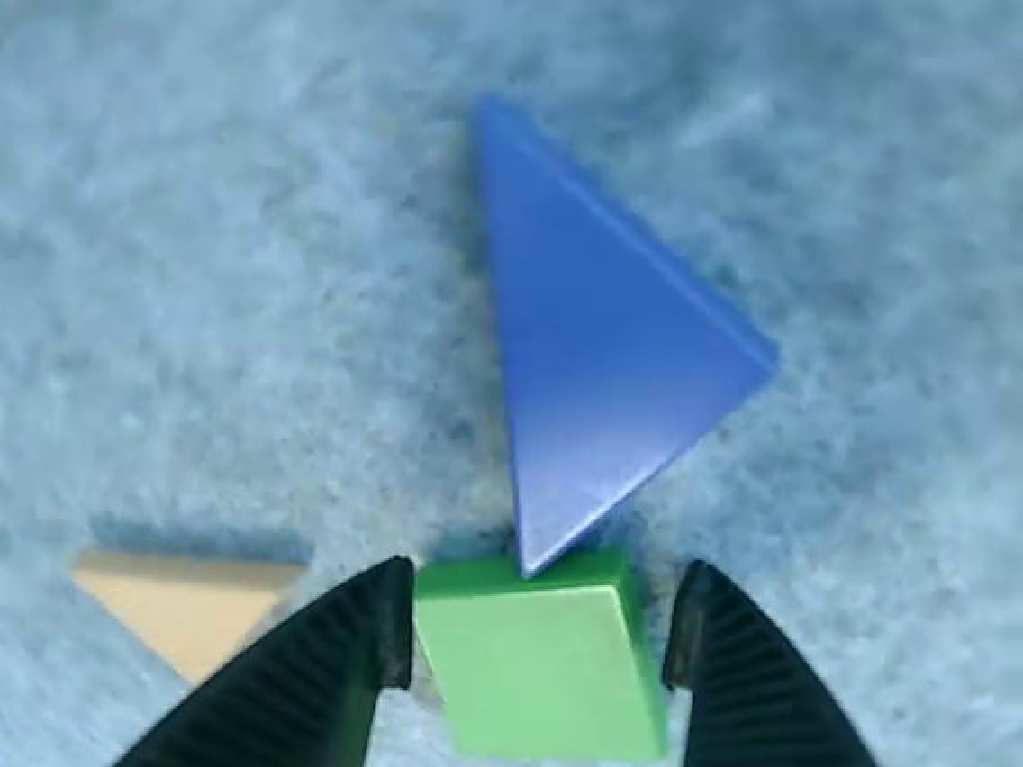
The width of the green square is 3.5cm.
The Euclidean distance from the green square located at (541,663) to the tan triangle located at (188,607) measures 6.4cm.
